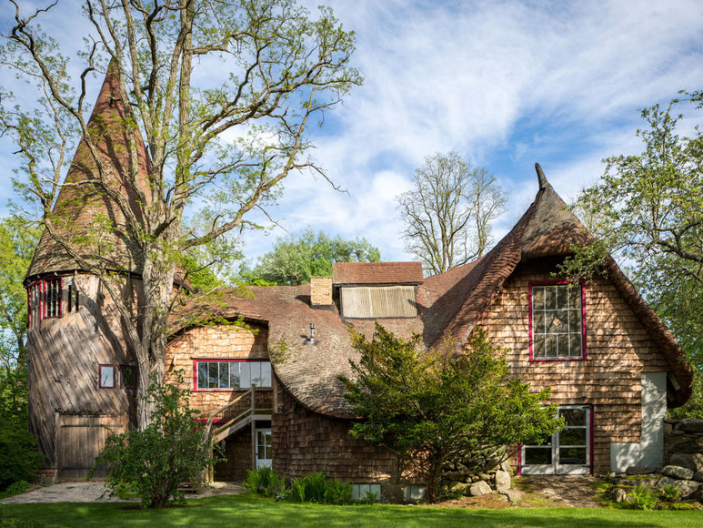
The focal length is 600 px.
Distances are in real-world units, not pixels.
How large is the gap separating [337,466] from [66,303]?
422 inches

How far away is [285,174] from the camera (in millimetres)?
19565

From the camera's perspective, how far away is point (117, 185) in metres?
20.6

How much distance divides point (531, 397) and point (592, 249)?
3.66 meters

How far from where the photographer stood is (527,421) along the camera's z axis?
12.9 metres

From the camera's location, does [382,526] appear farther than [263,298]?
No

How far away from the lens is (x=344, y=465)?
1485 centimetres

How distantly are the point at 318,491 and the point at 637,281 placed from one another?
10206mm

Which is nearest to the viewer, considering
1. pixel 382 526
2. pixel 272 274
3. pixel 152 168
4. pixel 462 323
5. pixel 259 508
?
pixel 382 526

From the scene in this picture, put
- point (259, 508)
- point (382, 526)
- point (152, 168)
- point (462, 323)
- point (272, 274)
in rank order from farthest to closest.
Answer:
point (272, 274) > point (152, 168) > point (462, 323) > point (259, 508) > point (382, 526)

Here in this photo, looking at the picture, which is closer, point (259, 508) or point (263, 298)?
point (259, 508)

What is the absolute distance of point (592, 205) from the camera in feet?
47.0

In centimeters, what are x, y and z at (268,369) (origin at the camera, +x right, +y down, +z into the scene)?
(-280, 356, 2046)

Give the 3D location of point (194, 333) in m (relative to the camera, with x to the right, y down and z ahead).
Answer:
(-5.35, 2.37, 20.58)

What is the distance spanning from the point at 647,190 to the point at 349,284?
439 inches

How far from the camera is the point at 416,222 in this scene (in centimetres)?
3626

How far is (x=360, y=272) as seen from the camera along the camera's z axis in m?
22.1

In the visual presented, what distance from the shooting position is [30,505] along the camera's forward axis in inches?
534

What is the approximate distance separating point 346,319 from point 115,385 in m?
7.76

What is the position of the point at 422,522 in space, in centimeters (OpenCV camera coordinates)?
(125, 456, 1060)

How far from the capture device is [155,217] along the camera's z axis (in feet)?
61.2

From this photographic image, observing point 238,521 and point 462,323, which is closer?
point 238,521

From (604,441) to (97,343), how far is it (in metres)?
15.4
